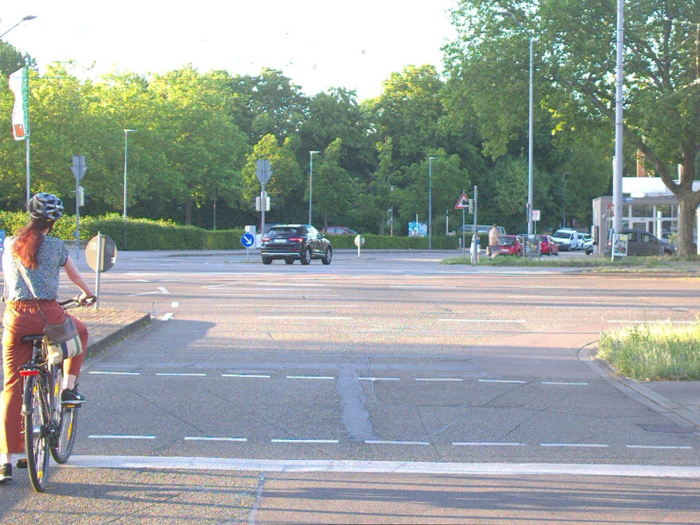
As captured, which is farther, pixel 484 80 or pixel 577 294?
pixel 484 80

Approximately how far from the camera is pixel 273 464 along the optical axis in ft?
33.8

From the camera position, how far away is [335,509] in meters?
8.63

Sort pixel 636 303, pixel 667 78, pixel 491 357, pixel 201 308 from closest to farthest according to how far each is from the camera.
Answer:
1. pixel 491 357
2. pixel 201 308
3. pixel 636 303
4. pixel 667 78

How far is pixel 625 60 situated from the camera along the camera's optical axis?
2673 inches

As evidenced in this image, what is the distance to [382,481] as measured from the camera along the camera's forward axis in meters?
9.71

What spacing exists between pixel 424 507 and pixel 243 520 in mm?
1158

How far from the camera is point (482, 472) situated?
10.1 metres

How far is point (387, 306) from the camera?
2795 cm

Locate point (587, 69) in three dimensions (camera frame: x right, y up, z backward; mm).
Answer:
(9986, 8051, -62779)

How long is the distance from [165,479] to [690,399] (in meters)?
7.18

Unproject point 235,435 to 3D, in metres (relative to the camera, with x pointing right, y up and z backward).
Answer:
(-0.91, -1.36, -11.86)

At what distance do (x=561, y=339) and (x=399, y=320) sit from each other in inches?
144

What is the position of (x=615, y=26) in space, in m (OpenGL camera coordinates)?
(11.53, 10.17, -64.90)

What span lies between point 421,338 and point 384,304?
697 centimetres

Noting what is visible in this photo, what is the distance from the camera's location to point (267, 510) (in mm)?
8573

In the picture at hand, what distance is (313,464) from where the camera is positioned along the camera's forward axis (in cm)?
1028

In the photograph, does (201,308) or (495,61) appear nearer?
(201,308)

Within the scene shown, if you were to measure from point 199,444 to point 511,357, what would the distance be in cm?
838

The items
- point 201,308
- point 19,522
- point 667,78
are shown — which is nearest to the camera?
point 19,522

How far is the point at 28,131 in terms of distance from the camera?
79.0m

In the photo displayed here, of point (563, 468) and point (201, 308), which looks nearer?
point (563, 468)

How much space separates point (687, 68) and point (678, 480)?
57.3 meters
